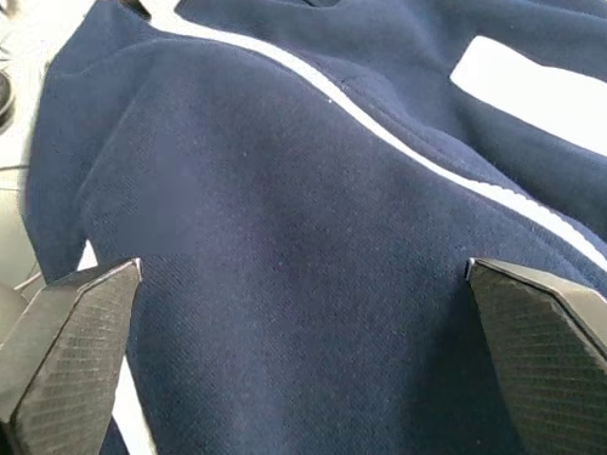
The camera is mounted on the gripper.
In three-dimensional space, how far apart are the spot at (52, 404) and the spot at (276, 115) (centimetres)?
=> Around 9.3 cm.
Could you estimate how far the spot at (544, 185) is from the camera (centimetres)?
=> Around 17.7 cm.
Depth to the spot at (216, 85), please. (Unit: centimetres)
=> Around 13.8 cm.
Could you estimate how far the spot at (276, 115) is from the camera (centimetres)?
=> Around 13.2 cm.
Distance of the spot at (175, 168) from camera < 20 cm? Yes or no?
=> Yes.
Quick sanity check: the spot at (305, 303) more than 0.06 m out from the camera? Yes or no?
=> Yes.
